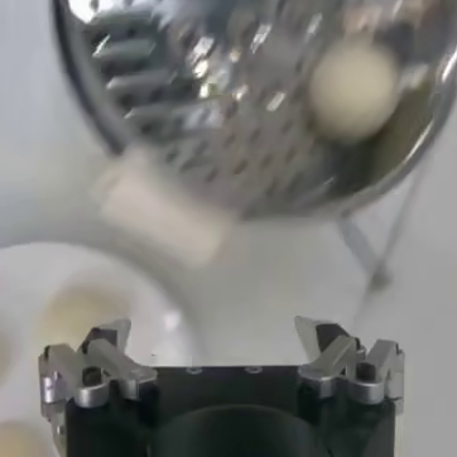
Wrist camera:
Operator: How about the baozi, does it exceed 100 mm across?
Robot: No.
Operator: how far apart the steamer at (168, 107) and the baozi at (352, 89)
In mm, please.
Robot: 140 mm.
